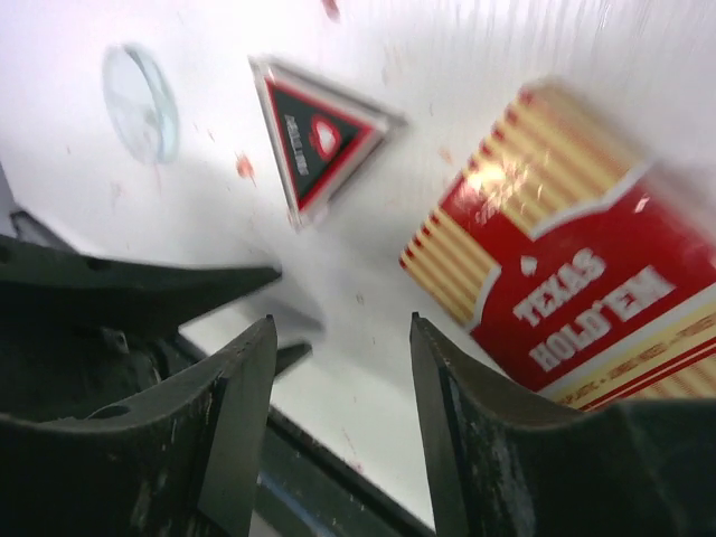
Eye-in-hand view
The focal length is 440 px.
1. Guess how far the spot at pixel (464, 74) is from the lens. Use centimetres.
around 12.7 centimetres
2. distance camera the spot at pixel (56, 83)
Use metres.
around 0.329 metres
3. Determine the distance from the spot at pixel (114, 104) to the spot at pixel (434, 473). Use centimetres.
around 28.3 centimetres
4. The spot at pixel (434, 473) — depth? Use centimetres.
around 9.8 centimetres
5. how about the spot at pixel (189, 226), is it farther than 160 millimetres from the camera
yes
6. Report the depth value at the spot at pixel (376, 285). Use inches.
around 7.2 inches
